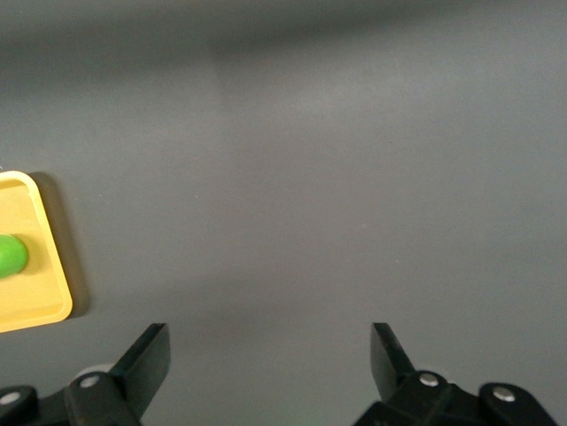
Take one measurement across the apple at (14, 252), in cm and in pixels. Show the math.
True size ~ 6.3 cm
Edge pixels: (14, 237), (14, 274)
Apparent size = 274 - 237 = 37 px
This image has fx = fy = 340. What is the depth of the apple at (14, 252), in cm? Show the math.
Depth = focal length * true size / apparent size = 340 * 6.3 / 37 = 57.9 cm
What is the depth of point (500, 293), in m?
0.61
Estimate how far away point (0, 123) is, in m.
0.57
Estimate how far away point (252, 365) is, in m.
0.63
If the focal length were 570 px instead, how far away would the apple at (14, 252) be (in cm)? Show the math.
Depth = focal length * true size / apparent size = 570 * 6.3 / 37 = 97.1 cm
